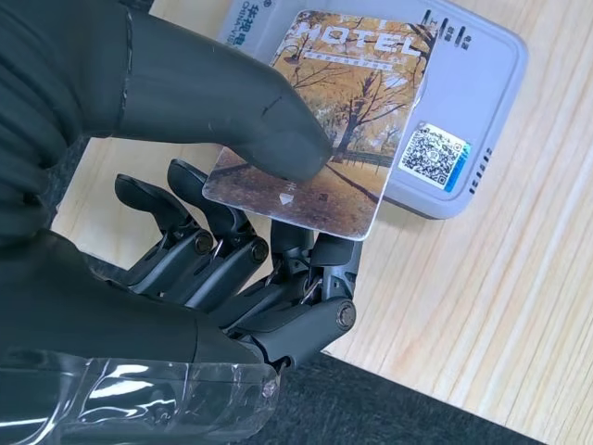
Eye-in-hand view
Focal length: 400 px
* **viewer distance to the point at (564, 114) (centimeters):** 19.5
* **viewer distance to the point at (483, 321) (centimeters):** 19.5
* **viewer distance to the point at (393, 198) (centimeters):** 17.5
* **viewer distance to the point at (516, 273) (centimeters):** 19.5
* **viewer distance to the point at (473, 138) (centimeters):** 16.7
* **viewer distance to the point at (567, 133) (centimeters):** 19.5
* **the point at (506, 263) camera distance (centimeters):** 19.5
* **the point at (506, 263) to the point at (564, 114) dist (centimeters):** 8.2
